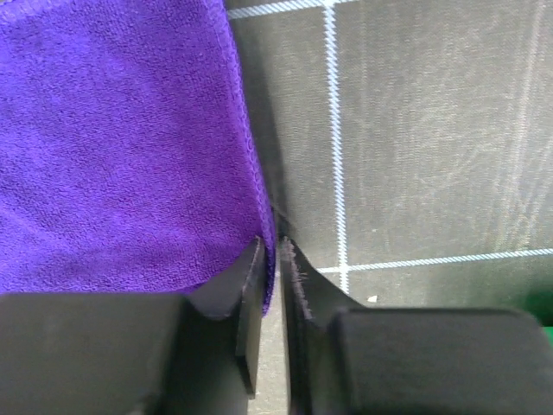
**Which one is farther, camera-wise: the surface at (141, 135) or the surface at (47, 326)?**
the surface at (141, 135)

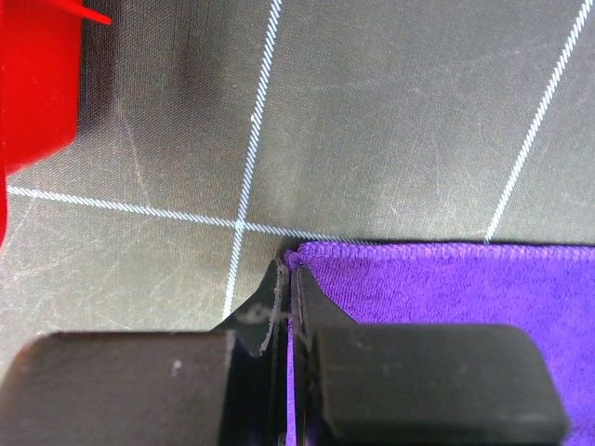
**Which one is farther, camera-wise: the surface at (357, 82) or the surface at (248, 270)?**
the surface at (248, 270)

